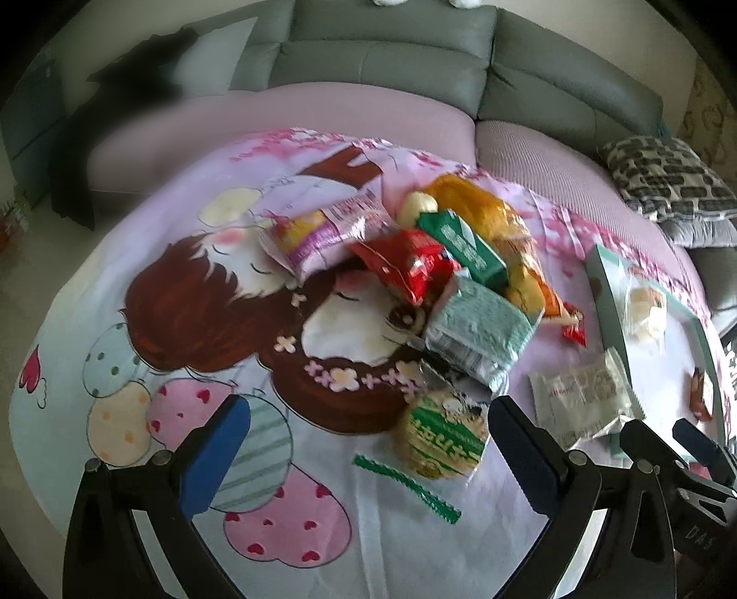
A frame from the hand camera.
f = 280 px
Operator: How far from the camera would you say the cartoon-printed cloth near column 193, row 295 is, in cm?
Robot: 18.2 cm
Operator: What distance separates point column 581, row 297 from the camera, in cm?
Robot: 22.6 cm
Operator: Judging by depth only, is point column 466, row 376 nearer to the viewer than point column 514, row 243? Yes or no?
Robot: yes
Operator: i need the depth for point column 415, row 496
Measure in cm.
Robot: 13.1 cm
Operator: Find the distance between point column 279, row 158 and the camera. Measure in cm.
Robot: 30.4 cm
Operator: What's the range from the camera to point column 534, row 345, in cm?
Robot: 19.1 cm
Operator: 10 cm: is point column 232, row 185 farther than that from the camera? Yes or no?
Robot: yes
